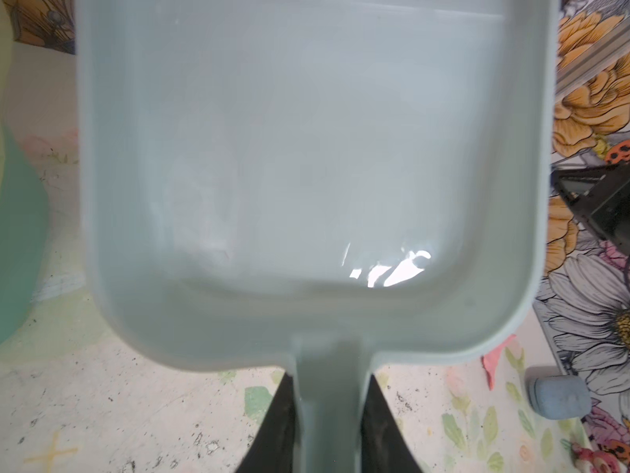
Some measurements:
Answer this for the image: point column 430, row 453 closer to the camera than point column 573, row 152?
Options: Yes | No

Yes

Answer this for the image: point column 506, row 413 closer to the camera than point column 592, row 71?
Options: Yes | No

Yes

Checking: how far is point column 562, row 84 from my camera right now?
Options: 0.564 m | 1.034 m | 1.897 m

0.564 m

